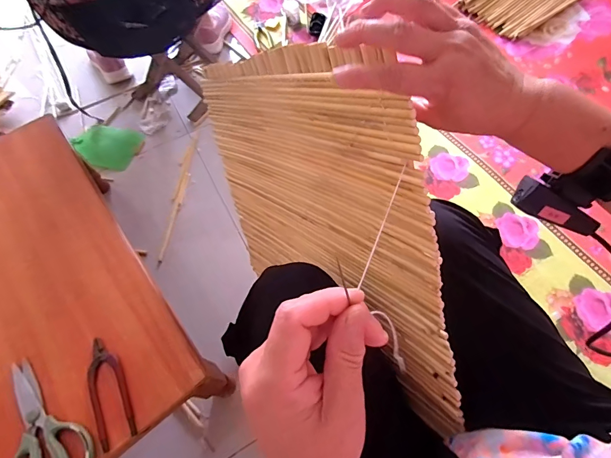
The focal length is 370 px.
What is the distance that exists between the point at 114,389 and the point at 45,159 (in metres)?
0.489

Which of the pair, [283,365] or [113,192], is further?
[113,192]

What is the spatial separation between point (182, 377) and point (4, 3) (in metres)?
1.853

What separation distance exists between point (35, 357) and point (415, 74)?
68.9 cm

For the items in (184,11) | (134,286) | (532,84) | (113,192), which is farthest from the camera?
(113,192)

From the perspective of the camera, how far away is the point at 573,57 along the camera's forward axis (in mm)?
1005

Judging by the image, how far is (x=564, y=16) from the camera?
1099mm

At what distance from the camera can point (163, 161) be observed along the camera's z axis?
3.783 ft

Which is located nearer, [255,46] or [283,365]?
[283,365]

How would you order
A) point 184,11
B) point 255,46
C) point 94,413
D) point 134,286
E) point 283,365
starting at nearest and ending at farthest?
point 283,365
point 94,413
point 134,286
point 184,11
point 255,46

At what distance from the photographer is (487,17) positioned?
1.135m

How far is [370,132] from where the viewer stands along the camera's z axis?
318mm

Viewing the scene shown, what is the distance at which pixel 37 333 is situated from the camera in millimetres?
655

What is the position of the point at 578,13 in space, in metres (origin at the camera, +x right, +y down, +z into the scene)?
(0.920, -0.727, 1.102)

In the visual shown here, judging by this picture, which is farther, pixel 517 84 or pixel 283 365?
pixel 517 84

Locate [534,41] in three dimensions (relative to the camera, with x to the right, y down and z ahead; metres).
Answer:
(0.732, -0.599, 1.068)

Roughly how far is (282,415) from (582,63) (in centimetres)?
130.4

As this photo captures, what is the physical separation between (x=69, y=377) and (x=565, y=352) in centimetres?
66.8

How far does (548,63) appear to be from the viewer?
3.366 ft

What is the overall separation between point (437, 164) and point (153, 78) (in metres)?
0.903

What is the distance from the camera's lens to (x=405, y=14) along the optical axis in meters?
0.248

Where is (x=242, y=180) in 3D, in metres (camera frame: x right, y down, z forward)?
(-0.110, -0.093, 0.701)

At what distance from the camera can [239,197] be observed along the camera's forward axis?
749 mm
